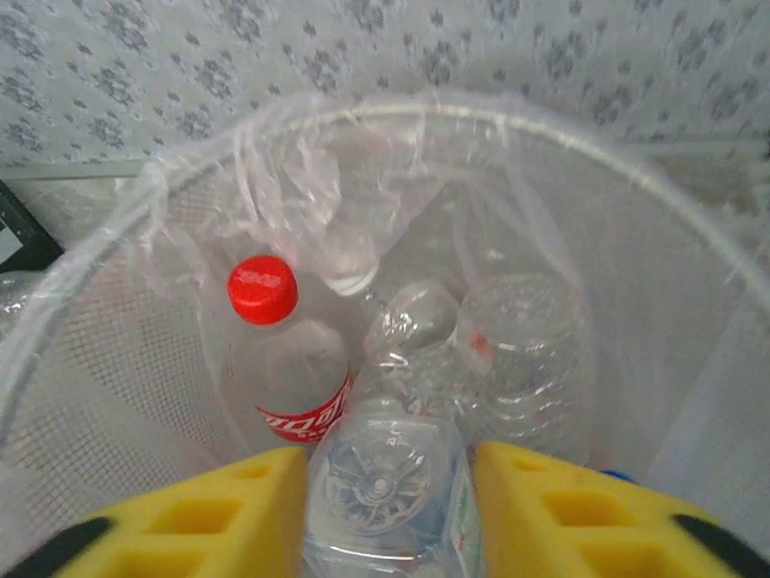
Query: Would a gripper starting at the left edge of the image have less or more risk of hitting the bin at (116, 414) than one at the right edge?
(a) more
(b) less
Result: a
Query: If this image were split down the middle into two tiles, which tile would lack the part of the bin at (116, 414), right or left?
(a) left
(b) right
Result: b
